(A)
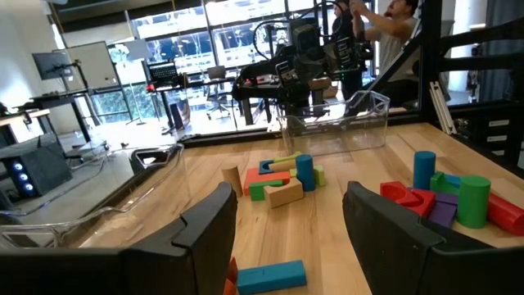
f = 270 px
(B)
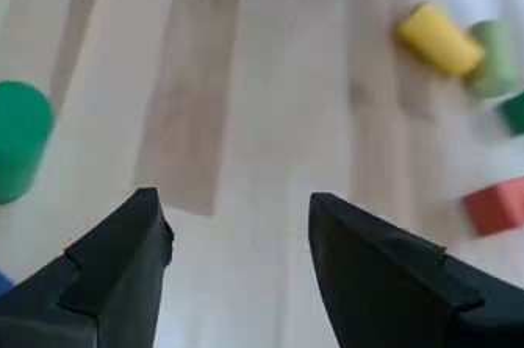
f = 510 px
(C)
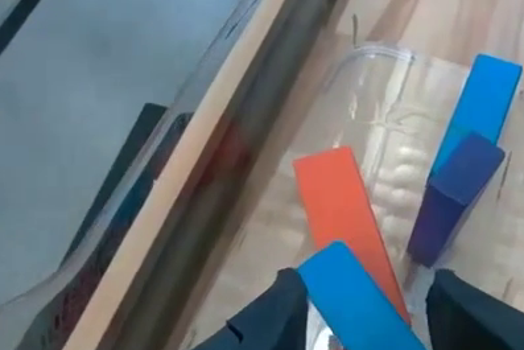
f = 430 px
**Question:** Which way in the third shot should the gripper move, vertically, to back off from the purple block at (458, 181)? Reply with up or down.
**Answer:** Down.

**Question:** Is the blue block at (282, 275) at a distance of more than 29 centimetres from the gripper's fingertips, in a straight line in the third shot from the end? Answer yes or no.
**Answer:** No.

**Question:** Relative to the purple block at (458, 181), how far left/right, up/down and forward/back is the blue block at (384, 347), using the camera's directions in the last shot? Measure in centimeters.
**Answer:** Left: 2.0 centimetres; down: 6.1 centimetres; forward: 2.6 centimetres.

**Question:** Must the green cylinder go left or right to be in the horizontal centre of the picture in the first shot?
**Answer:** Left.

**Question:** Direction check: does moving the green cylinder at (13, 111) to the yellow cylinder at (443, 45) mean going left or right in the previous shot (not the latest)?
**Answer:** Right.

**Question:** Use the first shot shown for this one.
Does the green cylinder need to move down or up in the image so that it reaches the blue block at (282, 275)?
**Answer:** Down.

